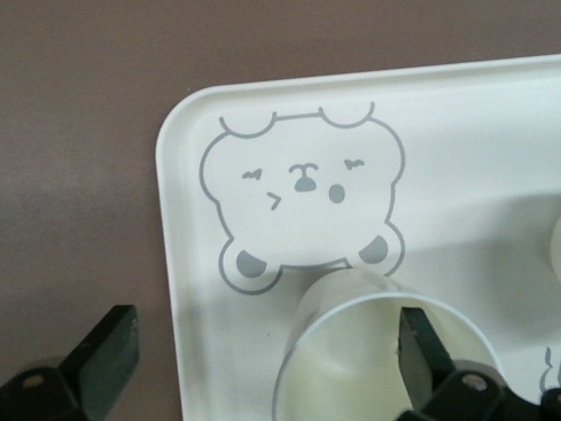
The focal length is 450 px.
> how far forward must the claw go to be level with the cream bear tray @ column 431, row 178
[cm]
6.7 cm.
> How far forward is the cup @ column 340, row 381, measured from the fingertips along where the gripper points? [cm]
Approximately 4.8 cm.
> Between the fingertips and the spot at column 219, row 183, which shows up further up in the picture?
In the picture, the spot at column 219, row 183 appears further up.
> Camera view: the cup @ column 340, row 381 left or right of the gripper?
That's right.
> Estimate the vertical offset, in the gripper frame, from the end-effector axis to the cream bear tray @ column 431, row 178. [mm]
Move the gripper 49 mm up.
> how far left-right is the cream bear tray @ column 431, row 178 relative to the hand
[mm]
79 mm right, approximately.
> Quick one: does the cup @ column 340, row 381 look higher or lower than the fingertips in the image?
The cup @ column 340, row 381 is lower in the image.
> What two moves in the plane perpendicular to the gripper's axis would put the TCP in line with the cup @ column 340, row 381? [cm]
Move the gripper 3.2 cm right and 4.9 cm down.
